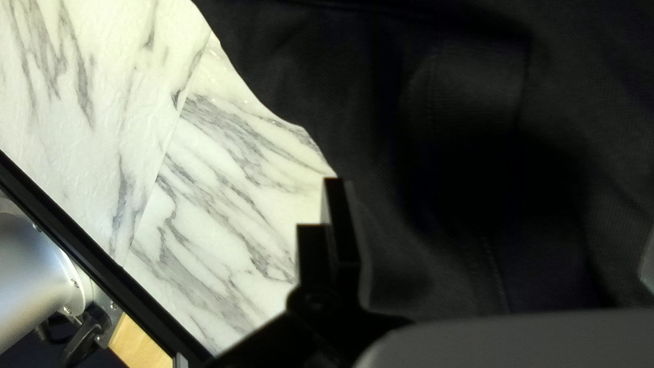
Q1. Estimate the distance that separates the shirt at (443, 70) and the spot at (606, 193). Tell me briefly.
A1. They're about 64 millimetres apart.

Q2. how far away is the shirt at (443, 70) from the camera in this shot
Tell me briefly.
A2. It's 173 millimetres away.

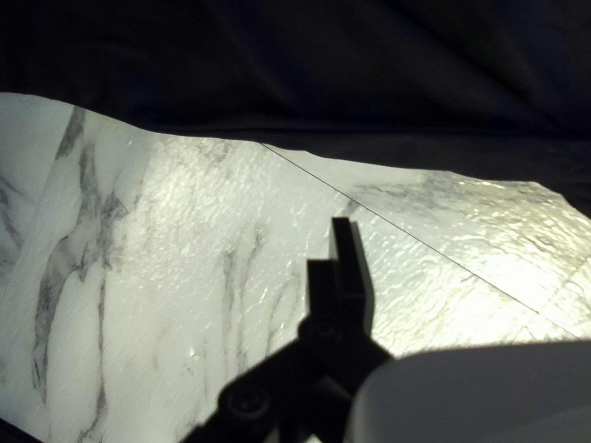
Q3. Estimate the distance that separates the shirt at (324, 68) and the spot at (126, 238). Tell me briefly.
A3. They're about 168 millimetres apart.

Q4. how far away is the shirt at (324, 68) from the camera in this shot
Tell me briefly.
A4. It's 269 millimetres away.

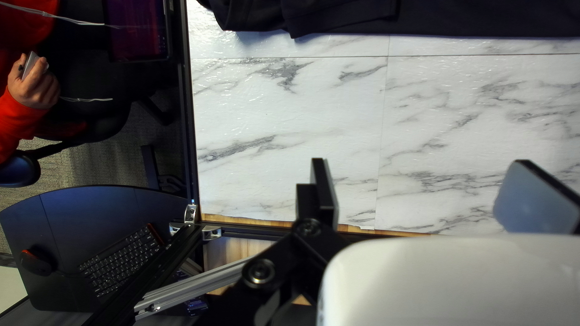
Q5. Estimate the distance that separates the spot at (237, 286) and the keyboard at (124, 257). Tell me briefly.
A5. They're about 891 millimetres apart.

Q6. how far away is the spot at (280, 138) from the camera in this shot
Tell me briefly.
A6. It's 520 millimetres away.

